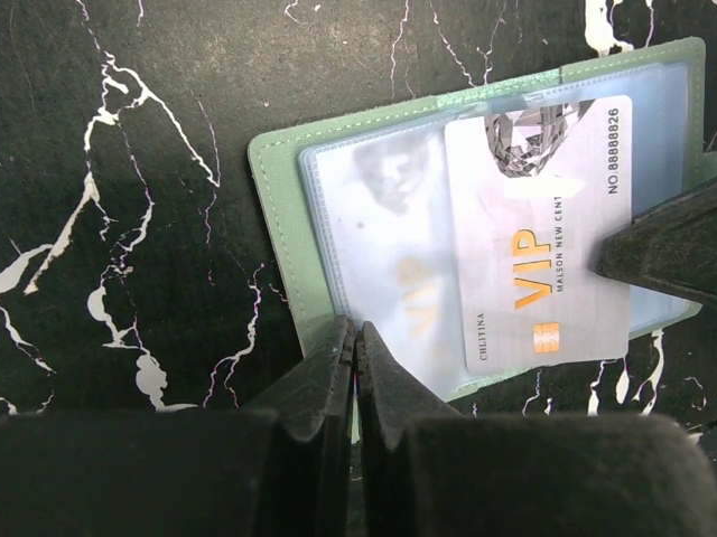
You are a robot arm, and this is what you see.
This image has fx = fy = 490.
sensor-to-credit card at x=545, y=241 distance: 15.3 cm.
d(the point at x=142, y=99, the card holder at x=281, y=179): 4.1 cm.
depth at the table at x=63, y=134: 12.3 cm.
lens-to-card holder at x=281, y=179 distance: 13.8 cm.
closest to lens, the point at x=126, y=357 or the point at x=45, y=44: The point at x=45, y=44.
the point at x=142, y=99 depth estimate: 12.6 cm.
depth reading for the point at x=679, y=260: 13.9 cm.
